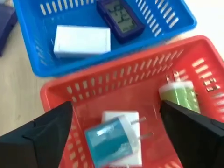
[request] Tell me the sideways offset of the red tray seen at (218,109) relative to the end effector. I need it in inches. Answer in a sentence.
[reply] Measured sideways from the fingers, the position of the red tray seen at (218,109) is 3.9 inches right.
[request] The white block seen at (81,39): left or right of the hand? Answer in a sentence.
[reply] To reach the white block seen at (81,39), the hand has to go left.
[request] Where is the red tray seen at (218,109) vertically relative to where my hand is pointing, in the wrist camera image in inches? Answer in a sentence.
[reply] The end-effector-frame vertical offset from the gripper line to the red tray seen at (218,109) comes out to 0.7 inches down.
[request] Ignoring left-right and up-down, how far ahead of the fingers along the gripper's pointing direction is the white block seen at (81,39) in inches? Answer in a sentence.
[reply] Looking down the gripper's axis, the fingertips are behind the white block seen at (81,39) by 3.4 inches.
[request] how far till the fingertips are even with the red tray seen at (218,109)
I need it in inches. Answer in a sentence.
[reply] Projected onto the approach axis, the distance from the fingertips to the red tray seen at (218,109) comes to 1.3 inches.
